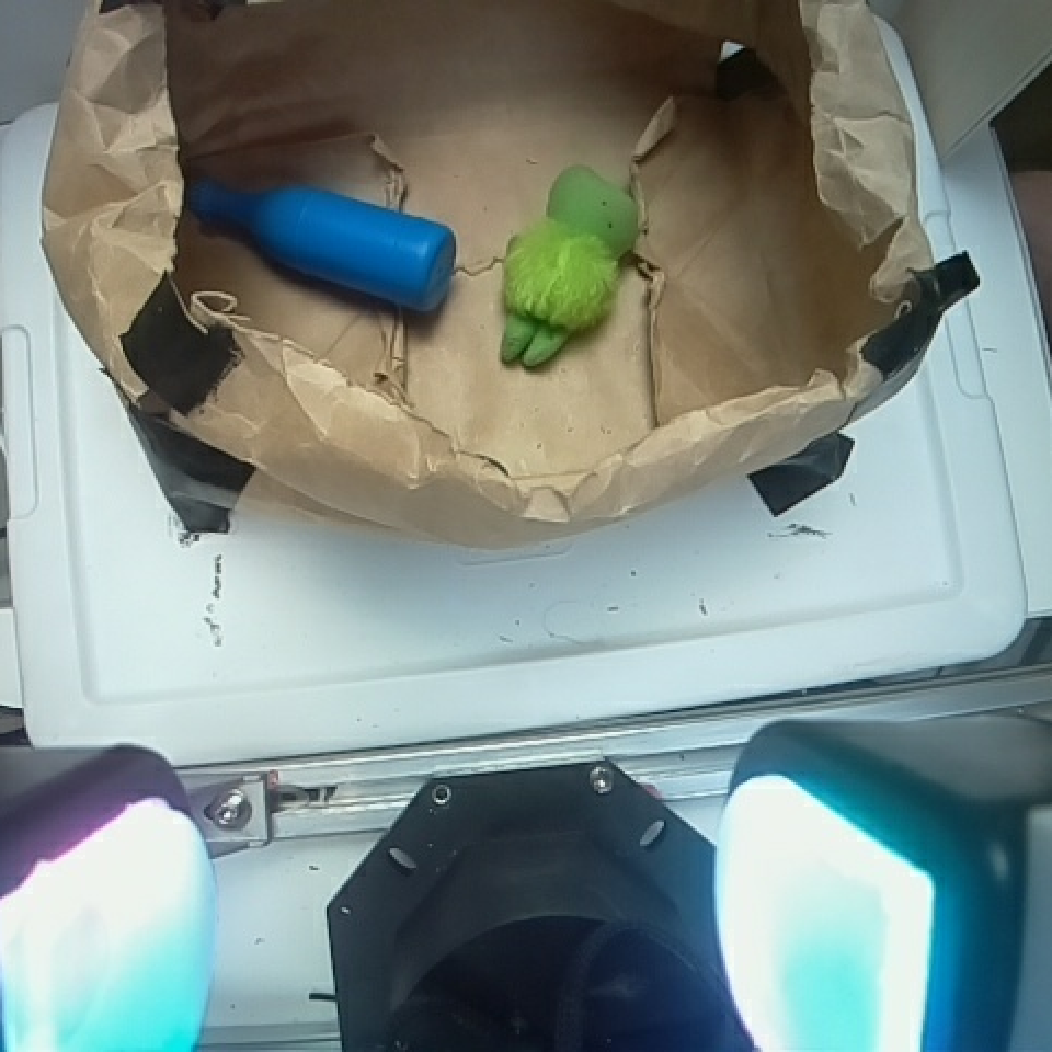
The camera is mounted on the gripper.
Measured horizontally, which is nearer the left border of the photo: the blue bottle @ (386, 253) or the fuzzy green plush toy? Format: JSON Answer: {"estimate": "the blue bottle"}
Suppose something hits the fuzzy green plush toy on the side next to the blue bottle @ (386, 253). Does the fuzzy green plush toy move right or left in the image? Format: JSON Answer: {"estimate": "right"}
